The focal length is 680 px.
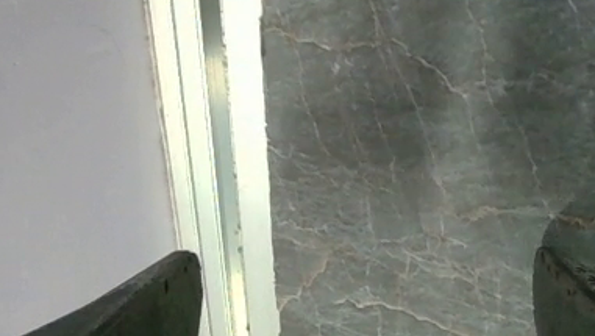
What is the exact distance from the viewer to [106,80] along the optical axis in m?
0.242

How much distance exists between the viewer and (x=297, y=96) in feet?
0.543

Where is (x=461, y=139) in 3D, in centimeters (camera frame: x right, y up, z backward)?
(3.6, 0.6, -14.5)

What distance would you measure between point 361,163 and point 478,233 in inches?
1.28

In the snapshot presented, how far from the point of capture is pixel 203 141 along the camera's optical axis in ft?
0.792

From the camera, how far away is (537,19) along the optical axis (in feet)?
0.409

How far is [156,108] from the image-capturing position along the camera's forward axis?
0.265m

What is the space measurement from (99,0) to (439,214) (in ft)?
0.459

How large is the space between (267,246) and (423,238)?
55 mm

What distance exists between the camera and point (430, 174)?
0.503 feet

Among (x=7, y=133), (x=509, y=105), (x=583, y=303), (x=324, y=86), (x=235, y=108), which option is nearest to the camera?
(x=583, y=303)

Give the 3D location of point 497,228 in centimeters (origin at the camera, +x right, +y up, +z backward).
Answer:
(4.5, -1.4, -14.9)

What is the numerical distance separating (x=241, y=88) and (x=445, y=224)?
66 mm

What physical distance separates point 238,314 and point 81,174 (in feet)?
0.245

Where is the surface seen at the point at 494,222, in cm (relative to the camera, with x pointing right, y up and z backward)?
(4.5, -1.2, -14.9)

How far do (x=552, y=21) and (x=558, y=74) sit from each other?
0.010 meters

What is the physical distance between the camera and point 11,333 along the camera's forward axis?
9.34 inches

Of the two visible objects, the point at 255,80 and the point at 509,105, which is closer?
the point at 509,105

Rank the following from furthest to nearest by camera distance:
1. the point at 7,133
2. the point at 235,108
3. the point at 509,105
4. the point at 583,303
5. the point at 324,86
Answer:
the point at 7,133
the point at 235,108
the point at 324,86
the point at 509,105
the point at 583,303

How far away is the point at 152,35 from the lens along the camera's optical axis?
0.813ft

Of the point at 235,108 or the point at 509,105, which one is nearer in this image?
the point at 509,105

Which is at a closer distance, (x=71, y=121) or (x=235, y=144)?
(x=235, y=144)

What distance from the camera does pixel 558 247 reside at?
0.467 ft
